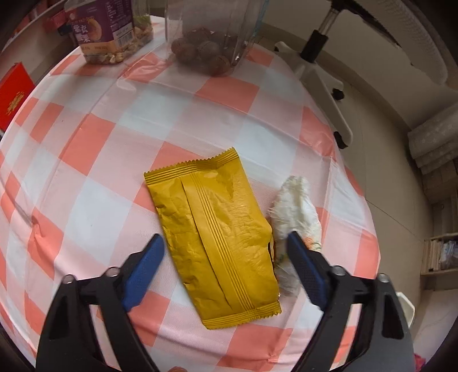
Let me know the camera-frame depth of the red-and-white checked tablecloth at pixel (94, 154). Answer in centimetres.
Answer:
The range from the camera to the red-and-white checked tablecloth is 12.6 cm.
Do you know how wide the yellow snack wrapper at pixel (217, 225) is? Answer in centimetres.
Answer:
The real-world width of the yellow snack wrapper at pixel (217, 225) is close to 7.3 cm.
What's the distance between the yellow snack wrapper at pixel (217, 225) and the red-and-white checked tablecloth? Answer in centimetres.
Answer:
The yellow snack wrapper at pixel (217, 225) and the red-and-white checked tablecloth are 12.8 cm apart.
